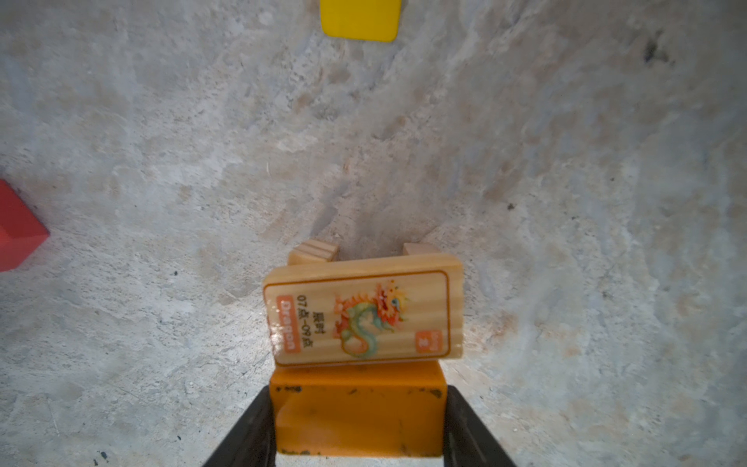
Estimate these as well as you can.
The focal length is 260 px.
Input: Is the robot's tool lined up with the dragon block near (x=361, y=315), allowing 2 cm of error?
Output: no
